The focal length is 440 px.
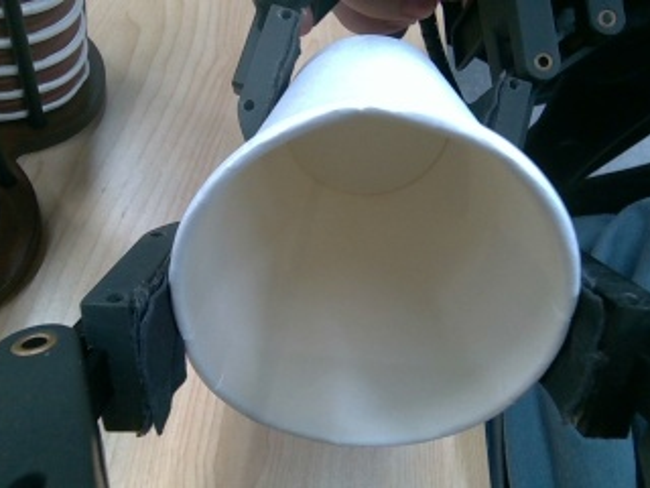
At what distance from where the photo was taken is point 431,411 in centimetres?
8.6

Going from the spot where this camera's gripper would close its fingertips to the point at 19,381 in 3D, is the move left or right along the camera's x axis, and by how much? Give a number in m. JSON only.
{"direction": "left", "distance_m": 0.044}

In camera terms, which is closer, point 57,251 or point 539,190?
point 539,190

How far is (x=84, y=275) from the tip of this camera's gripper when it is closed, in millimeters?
146

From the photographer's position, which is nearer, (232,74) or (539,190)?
(539,190)

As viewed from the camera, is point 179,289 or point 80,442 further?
point 179,289

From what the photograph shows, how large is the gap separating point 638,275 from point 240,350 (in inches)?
9.08

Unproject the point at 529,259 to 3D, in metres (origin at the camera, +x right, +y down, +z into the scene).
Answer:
(0.036, 0.003, 0.081)

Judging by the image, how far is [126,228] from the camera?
21.9 cm

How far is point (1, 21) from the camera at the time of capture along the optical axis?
6.57 inches

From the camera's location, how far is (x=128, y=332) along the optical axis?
65 millimetres

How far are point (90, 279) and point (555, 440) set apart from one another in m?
0.23

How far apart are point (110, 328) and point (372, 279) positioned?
6.3cm

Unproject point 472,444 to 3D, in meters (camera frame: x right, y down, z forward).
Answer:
(0.075, 0.102, 0.229)

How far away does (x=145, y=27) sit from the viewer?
0.29m

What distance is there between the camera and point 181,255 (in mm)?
71

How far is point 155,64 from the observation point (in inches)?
11.03

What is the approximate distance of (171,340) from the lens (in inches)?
3.10

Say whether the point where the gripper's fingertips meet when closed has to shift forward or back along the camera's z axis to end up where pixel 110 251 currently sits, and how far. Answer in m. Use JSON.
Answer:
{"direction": "forward", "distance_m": 0.098}

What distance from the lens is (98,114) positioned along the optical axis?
0.806 feet

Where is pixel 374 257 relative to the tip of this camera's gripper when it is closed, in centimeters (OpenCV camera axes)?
(0.9, 0.1, 0.4)

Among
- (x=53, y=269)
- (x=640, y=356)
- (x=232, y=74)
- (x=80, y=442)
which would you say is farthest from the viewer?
(x=232, y=74)

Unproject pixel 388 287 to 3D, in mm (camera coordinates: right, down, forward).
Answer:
(15, 10, 106)

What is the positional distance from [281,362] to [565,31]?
0.422ft

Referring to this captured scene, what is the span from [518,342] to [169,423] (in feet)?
0.51

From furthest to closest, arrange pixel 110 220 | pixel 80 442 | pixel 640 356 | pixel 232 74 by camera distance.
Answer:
pixel 232 74 → pixel 110 220 → pixel 640 356 → pixel 80 442

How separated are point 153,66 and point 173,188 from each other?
0.10m
